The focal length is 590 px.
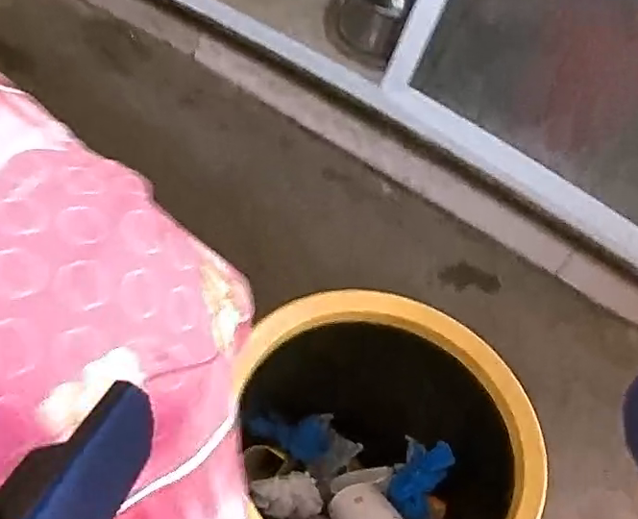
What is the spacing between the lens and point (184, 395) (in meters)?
0.197

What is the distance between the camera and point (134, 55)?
3.511 ft

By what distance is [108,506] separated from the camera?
3.76 inches

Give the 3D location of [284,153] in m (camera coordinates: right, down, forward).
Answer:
(-0.060, -0.182, 1.006)

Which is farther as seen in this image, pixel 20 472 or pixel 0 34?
pixel 0 34

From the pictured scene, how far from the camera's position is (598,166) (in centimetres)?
82.3

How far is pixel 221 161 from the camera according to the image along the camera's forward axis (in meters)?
0.953

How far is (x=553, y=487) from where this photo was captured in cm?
72.8

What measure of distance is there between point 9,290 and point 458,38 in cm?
79.8

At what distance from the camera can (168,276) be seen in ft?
0.622

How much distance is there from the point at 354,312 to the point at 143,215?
333mm

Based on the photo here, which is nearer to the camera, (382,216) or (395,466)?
(395,466)

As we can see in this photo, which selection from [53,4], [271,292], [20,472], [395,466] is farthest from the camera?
[53,4]

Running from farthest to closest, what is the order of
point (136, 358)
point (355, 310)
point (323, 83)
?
point (323, 83) → point (355, 310) → point (136, 358)

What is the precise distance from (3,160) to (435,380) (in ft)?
1.456

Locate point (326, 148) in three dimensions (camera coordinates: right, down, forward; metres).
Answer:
(0.012, -0.198, 1.044)

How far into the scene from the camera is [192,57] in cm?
110.0

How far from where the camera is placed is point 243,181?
940mm

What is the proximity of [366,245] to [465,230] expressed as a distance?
0.199 metres

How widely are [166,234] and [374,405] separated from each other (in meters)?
0.436

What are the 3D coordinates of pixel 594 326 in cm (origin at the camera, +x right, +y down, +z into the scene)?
(47.3, 12.2, 94.2)

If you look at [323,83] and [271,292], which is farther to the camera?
[323,83]

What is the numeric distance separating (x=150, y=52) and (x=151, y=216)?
3.340 feet
